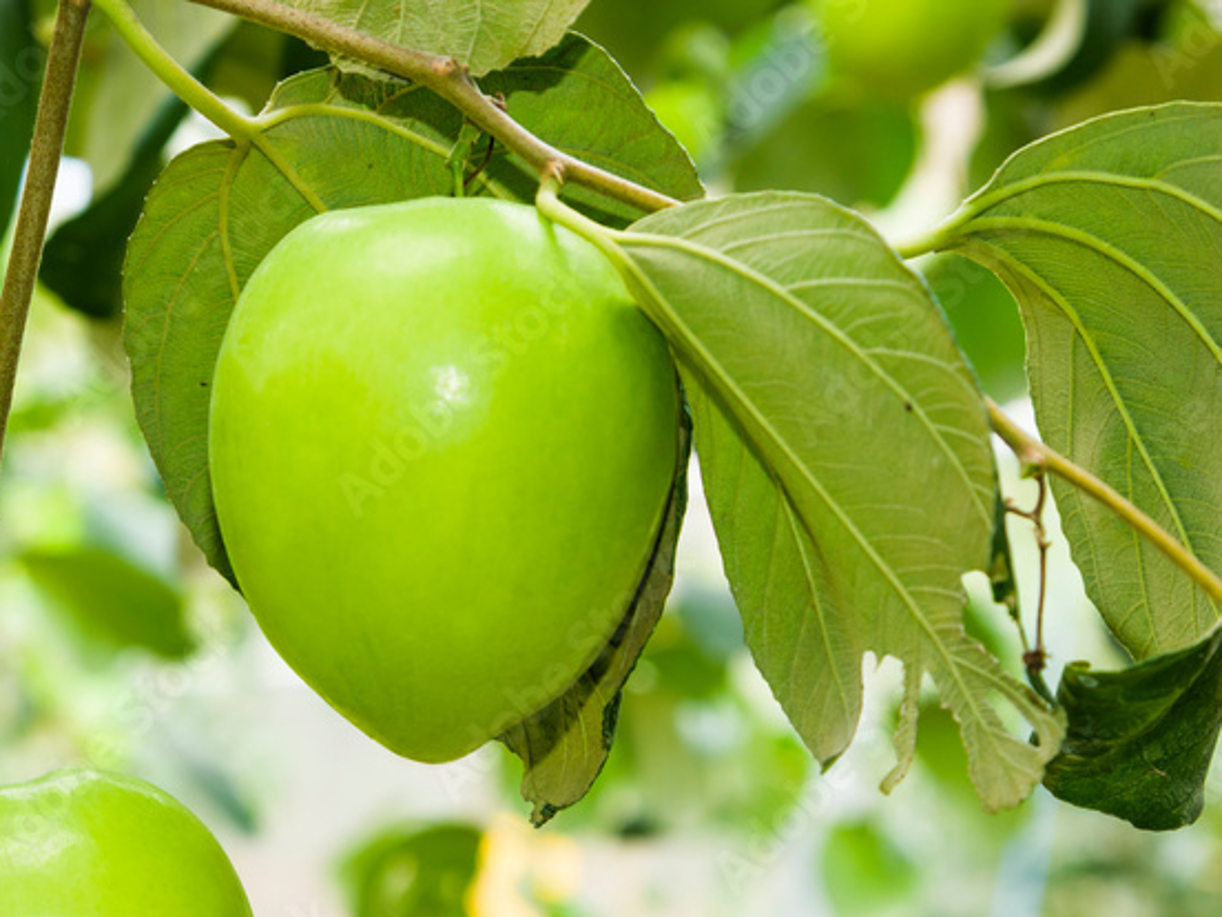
Measured from the camera, the green leaf at (840, 466) is 23 cm away.
